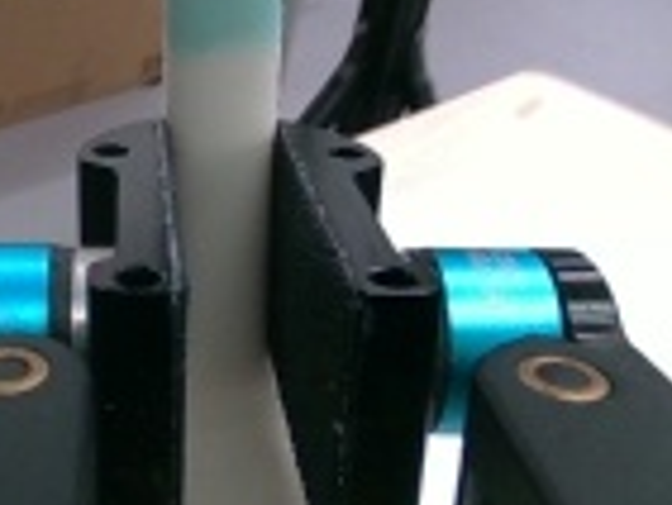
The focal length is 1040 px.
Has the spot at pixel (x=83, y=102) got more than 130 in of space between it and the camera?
nope
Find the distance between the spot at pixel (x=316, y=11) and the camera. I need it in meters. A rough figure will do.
2.56 m
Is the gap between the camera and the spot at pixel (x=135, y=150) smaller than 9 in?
yep
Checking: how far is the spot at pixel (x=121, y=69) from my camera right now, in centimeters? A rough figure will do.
202 cm
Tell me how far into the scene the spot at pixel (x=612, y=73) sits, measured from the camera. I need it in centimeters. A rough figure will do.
256 cm
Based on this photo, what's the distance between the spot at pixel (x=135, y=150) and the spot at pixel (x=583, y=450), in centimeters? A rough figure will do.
5 cm
